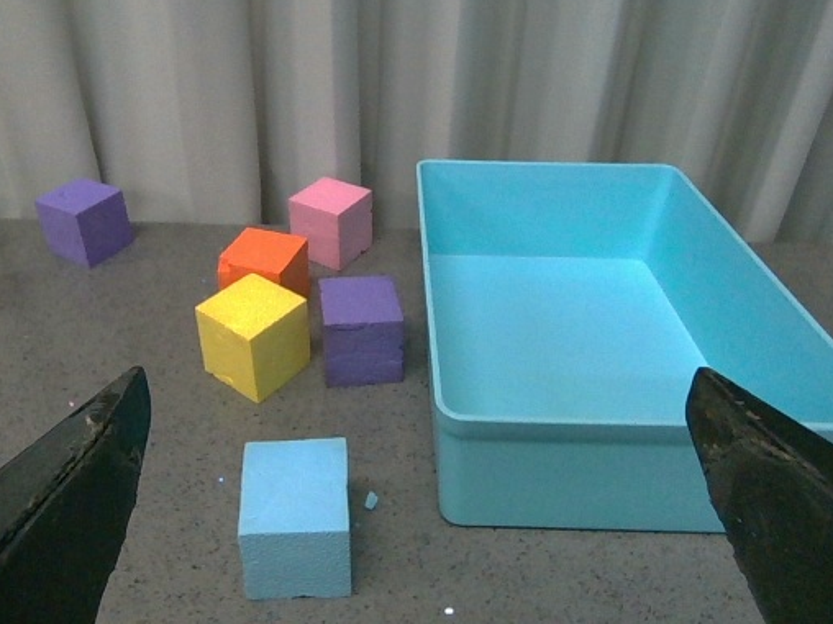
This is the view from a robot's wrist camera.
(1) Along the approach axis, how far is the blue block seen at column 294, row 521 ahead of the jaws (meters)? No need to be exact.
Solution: 0.14m
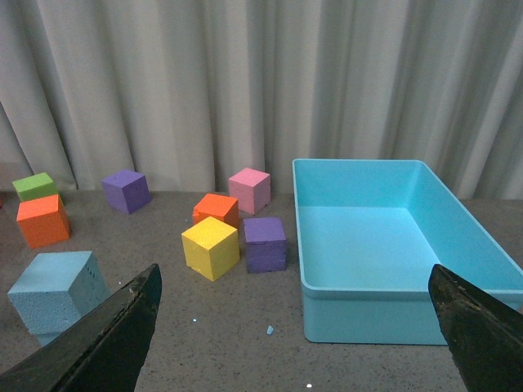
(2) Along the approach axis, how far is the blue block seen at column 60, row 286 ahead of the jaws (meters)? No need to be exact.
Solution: 0.15m
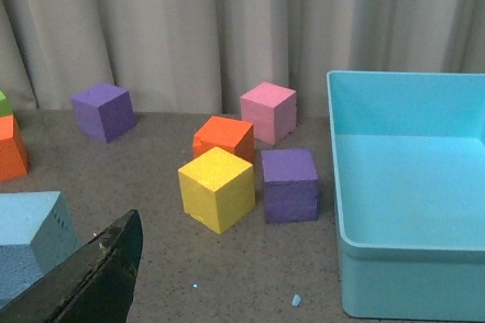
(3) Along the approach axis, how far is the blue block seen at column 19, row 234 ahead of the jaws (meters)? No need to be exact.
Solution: 0.16m
